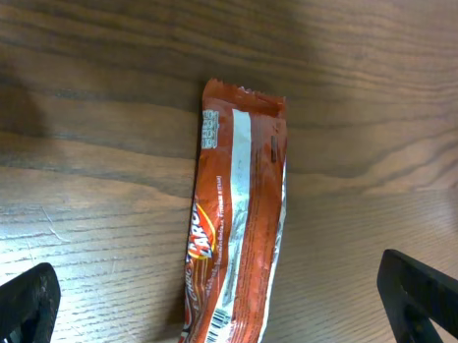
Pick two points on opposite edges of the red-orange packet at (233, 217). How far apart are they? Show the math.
True span ≈ 4.6 cm
Edge pixels: (193, 213), (282, 222)
Span in the image = √((282 − 193)² + (222 − 213)²) = 89 px
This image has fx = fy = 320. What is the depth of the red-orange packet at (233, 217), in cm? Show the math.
Depth = focal length × true span / span in the image = 320 × 4.6 / 89 = 16.5 cm
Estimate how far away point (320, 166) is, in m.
0.221
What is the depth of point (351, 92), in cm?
22.5
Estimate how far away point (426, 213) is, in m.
0.304
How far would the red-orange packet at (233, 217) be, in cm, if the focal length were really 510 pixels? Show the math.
Depth = focal length × true span / span in the image = 510 × 4.6 / 89 = 26.4 cm
